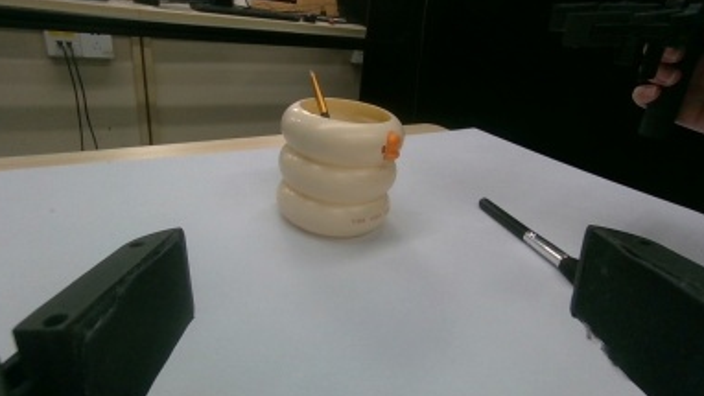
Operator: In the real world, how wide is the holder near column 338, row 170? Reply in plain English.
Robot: Roughly 94 mm.
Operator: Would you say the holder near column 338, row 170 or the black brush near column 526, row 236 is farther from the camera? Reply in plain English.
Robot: It would be the black brush.
